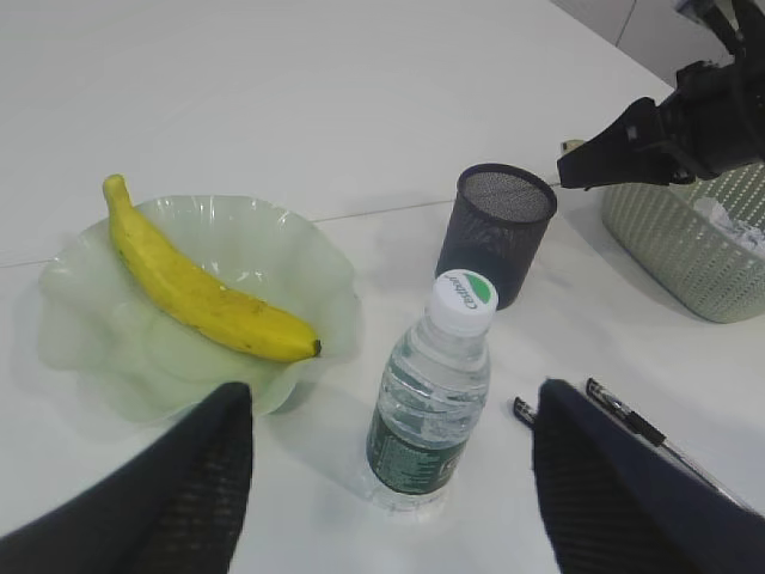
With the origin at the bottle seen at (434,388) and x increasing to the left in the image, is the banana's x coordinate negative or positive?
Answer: Positive
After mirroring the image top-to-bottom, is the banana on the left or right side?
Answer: Left
